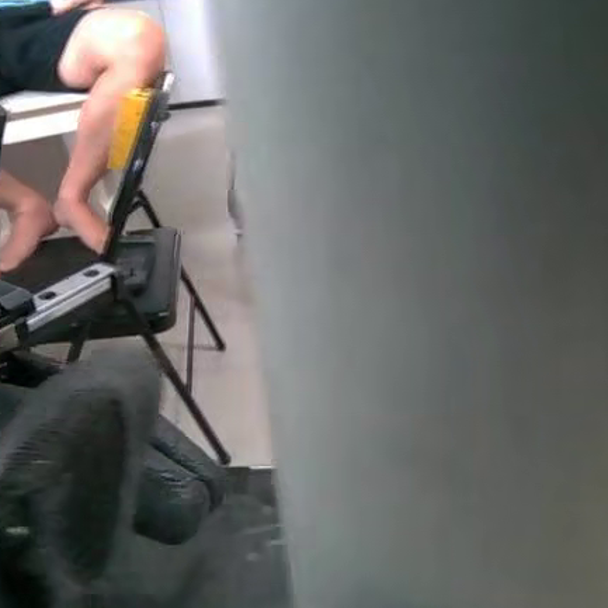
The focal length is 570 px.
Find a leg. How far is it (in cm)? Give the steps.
Position in the image: (113, 55)
Edges: (59, 222), (128, 11)
Size in pixels = sqrt((128 - 59)**2 + (222 - 11)**2) = 222 px
True size ~ 37.8 cm
Distance from the camera = focal length * true size / size in pixels = 570 * 37.8 / 222 = 97.1 cm
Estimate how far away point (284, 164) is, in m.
0.066
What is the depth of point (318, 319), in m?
0.071
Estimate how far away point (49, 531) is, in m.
0.068
